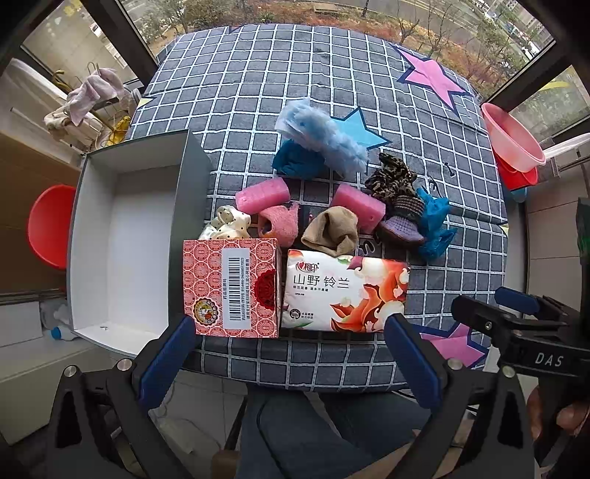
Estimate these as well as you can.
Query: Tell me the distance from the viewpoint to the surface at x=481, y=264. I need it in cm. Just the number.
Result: 31.7
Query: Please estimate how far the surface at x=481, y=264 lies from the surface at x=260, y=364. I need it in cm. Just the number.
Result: 43.2
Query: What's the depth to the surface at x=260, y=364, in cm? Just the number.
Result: 29.6
